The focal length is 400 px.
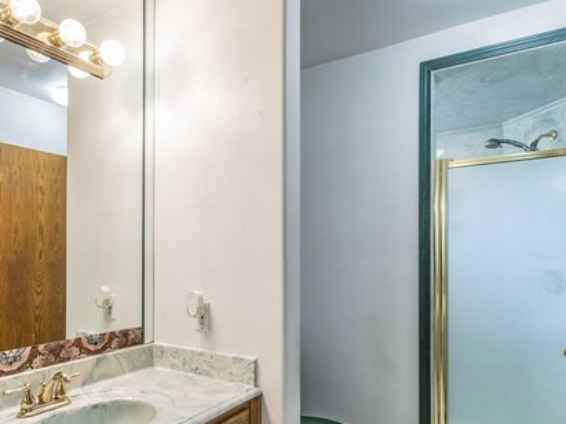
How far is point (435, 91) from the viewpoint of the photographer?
2247 millimetres

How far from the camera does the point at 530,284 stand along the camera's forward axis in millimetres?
2036

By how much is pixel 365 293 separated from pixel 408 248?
1.12 ft

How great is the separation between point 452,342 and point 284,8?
1.78 metres

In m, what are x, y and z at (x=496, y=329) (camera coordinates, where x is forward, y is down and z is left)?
(2.09, 0.60, -1.08)

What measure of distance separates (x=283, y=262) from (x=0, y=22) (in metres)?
1.13

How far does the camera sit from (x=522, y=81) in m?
2.23

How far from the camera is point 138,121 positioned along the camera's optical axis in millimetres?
1624

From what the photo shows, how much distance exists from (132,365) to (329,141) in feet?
5.28

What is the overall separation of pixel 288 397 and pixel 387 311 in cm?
103

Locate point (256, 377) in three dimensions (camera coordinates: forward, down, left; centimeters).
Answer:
(133, 56, 9)

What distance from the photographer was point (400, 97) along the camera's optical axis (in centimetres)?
223

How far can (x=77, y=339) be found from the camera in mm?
1363

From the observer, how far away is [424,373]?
2059 millimetres

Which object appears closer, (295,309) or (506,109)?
(295,309)

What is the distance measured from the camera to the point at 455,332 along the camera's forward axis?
213cm

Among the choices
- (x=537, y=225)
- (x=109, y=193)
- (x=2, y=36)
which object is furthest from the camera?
(x=537, y=225)

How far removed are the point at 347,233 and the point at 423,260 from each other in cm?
43

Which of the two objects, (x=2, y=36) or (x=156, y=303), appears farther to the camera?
(x=156, y=303)

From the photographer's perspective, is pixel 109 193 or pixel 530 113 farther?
pixel 530 113

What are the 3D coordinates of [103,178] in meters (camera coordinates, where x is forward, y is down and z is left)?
(1.54, -0.13, 0.70)

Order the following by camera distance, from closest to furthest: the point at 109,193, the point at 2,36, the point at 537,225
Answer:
the point at 2,36 → the point at 109,193 → the point at 537,225

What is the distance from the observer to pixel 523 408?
2030 millimetres
